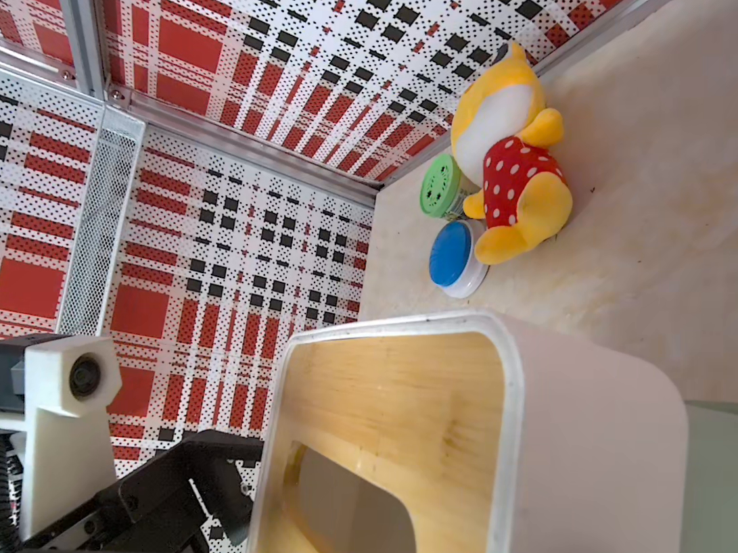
Quick one: is the plush toy under 17 centimeters wide? Yes.
Determine the length of the plush toy. About 16.6 centimeters.
Please tell me the depth of the bamboo-lidded box as seen from the camera. About 9.7 centimeters.
Please tell me the depth of the plush toy as seen from the camera. About 42.3 centimeters.
